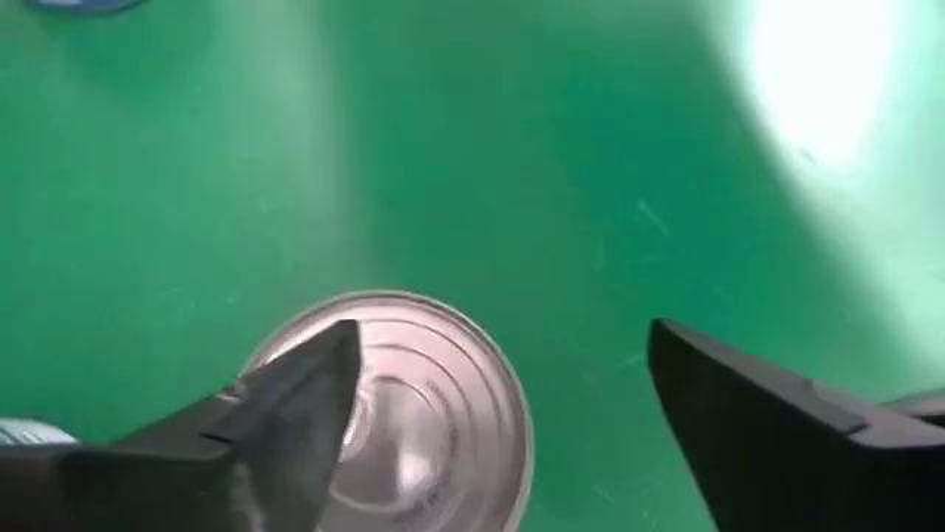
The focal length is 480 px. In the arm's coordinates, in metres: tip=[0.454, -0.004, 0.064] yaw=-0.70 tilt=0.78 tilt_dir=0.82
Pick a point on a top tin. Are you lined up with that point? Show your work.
Top tin: pixel (406, 407)
Going straight down, the gripper lands at: (492, 392)
Offset right in the picture: about -0.030 m
Offset up in the picture: about -0.006 m
Picture right, in the arm's axes = (cos(yaw), sin(yaw)) = (cos(-0.70), sin(-0.70)) = (0.765, -0.644)
Picture up, in the arm's axes = (-sin(yaw), cos(yaw)) = (0.644, 0.765)
Move = offset right * picture right + offset up * picture up = -0.030 * (0.765, -0.644) + (-0.006) * (0.644, 0.765) = (-0.027, 0.015) m
Goal = tip + move = (0.454, -0.004) + (-0.027, 0.015) = (0.427, 0.011) m
Length of the move = sqrt((-0.027)^2 + 0.015^2) = 0.031 m
Lined up (within 0.02 m)? 0.031 >= 0.02, so no
